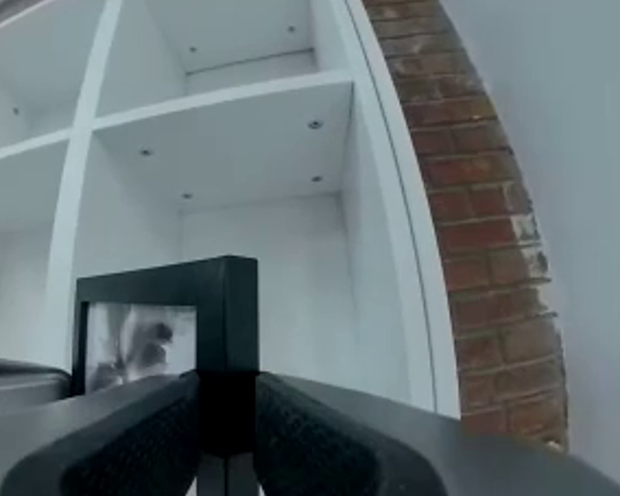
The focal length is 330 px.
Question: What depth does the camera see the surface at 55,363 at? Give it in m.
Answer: 0.211

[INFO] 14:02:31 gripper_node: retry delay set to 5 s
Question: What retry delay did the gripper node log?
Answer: The gripper node logged a retry delay of 5 s.

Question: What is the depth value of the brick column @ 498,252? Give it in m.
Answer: 0.538

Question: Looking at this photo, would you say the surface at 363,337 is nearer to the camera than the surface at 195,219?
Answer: yep

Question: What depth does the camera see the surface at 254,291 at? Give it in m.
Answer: 0.115

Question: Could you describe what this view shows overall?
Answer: The view looks up at a white shelving unit with open compartments, beside a strip of exposed red brick and a pale wall. A black frame holding a black-and-white picture is near the gripper's dark fingers at the bottom.

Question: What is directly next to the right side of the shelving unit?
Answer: A strip of exposed red brick

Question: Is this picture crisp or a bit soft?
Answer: It's a bit soft, with fine details looking slightly blurred.

